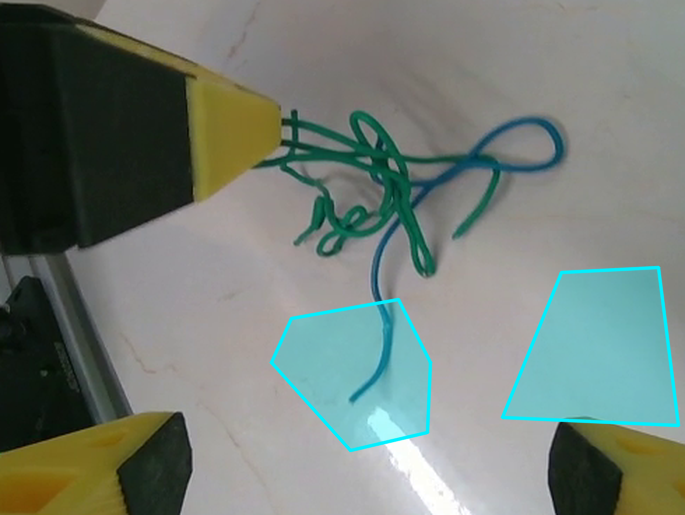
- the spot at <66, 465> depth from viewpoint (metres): 0.074
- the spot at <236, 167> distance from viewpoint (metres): 0.163
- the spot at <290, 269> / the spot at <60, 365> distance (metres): 0.193
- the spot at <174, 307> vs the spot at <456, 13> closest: spot at <456, 13>
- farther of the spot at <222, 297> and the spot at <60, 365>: spot at <60, 365>
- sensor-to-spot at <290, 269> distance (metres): 0.275
